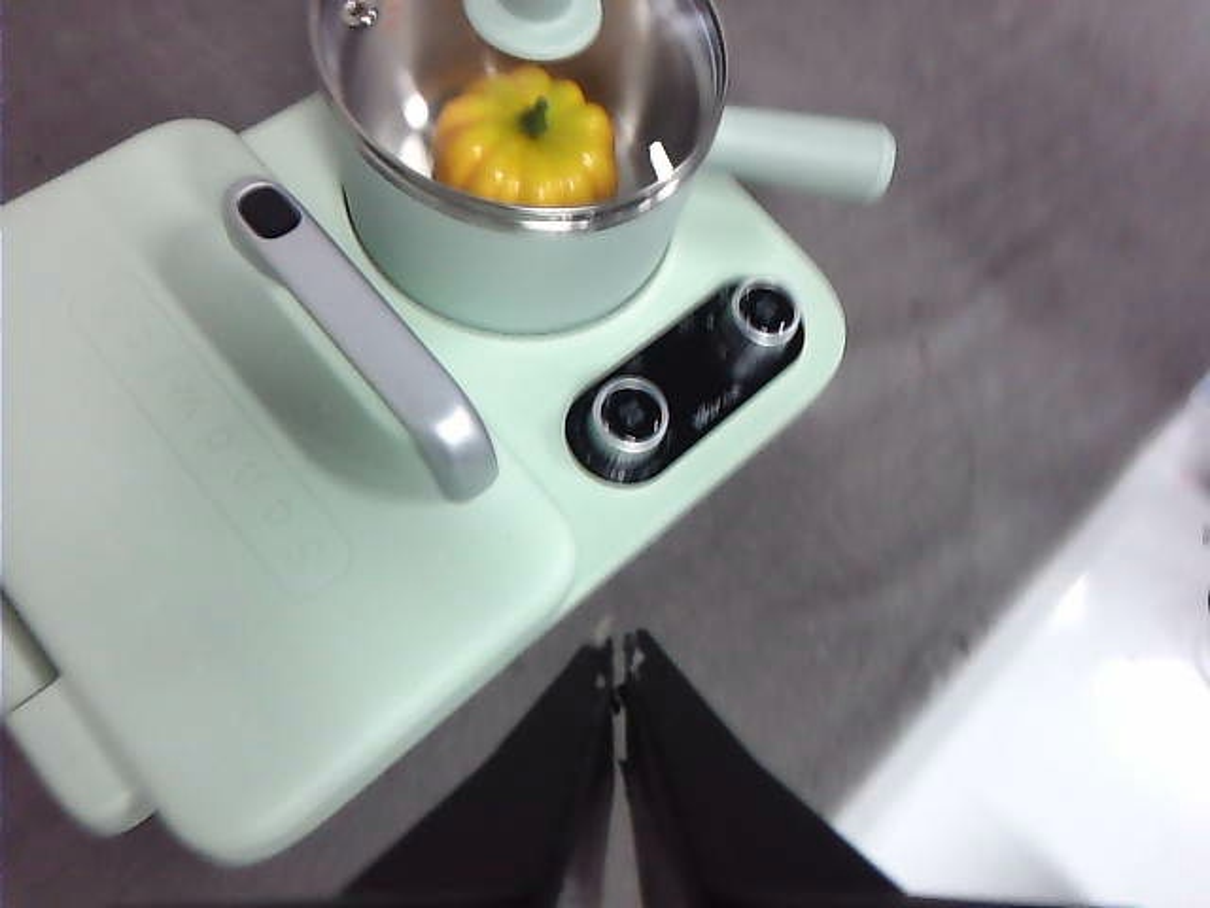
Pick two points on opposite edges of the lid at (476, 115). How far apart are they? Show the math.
Actual size ≈ 14.0 cm
Opposite edges: (337, 115), (719, 115)
Size in the image = 719 - 337 = 382 px
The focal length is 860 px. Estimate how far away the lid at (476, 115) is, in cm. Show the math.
Distance = focal length · actual size / size in the image = 860 · 14.0 / 382 = 31.5 cm
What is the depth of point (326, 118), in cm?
39.9
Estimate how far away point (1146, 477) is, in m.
0.483
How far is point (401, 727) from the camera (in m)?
0.296
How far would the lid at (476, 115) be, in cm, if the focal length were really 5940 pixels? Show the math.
Distance = focal length · actual size / size in the image = 5940 · 14.0 / 382 = 217.7 cm
